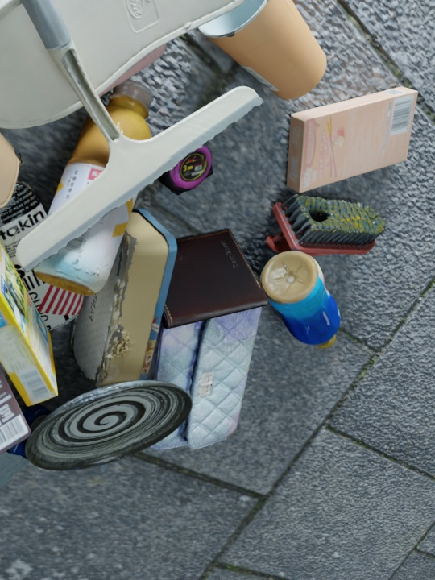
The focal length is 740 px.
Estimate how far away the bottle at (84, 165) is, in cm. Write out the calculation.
Opposite edges: (134, 81), (65, 290)
Actual size ~ 19.3 cm
Apparent size = sqrt((134 - 65)**2 + (290 - 81)**2) = 220 px
Depth = focal length * actual size / apparent size = 740 * 19.3 / 220 = 64.9 cm
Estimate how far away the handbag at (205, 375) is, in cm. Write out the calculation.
Opposite edges: (261, 308), (152, 449)
Actual size ~ 20.2 cm
Apparent size = sqrt((261 - 152)**2 + (449 - 308)**2) = 178 px
Depth = focal length * actual size / apparent size = 740 * 20.2 / 178 = 84.0 cm
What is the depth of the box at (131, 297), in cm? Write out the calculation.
Opposite edges: (142, 209), (103, 386)
Actual size ~ 17.7 cm
Apparent size = sqrt((142 - 103)**2 + (386 - 209)**2) = 181 px
Depth = focal length * actual size / apparent size = 740 * 17.7 / 181 = 72.4 cm
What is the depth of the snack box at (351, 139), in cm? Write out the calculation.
Opposite edges: (288, 155), (412, 124)
Actual size ~ 14.0 cm
Apparent size = sqrt((412 - 288)**2 + (155 - 124)**2) = 128 px
Depth = focal length * actual size / apparent size = 740 * 14.0 / 128 = 80.9 cm
